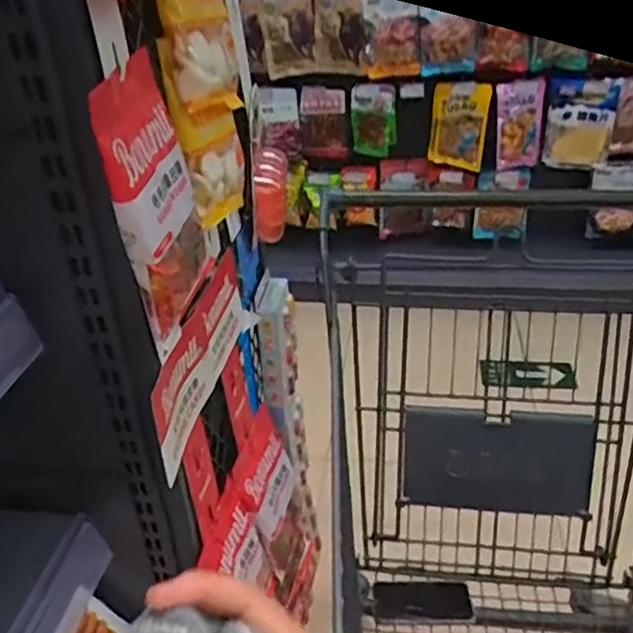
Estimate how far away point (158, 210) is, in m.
0.47
